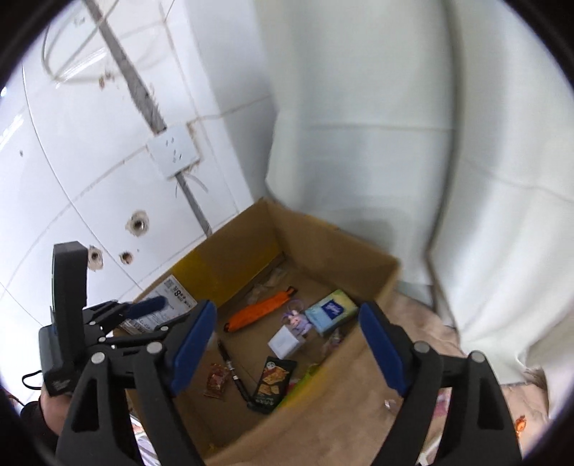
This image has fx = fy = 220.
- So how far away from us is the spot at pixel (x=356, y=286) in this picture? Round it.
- 12 inches
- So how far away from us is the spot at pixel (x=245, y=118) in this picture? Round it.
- 11 inches
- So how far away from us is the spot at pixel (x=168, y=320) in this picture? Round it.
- 12 inches
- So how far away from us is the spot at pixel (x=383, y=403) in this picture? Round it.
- 9 inches
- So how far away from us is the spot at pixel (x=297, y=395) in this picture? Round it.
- 6 inches
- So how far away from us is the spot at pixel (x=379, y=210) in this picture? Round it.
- 8 inches
